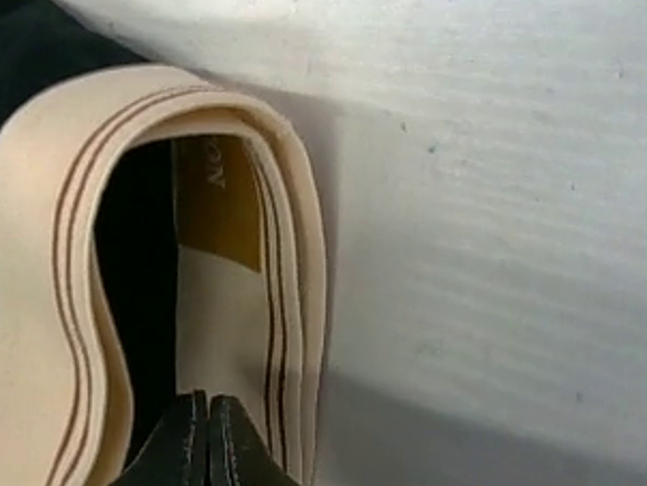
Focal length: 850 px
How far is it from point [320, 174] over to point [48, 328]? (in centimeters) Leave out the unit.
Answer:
5.4
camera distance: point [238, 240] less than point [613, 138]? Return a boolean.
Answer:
false
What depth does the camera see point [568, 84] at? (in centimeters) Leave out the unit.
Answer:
12.1
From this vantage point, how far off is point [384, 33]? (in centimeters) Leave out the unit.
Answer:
13.7
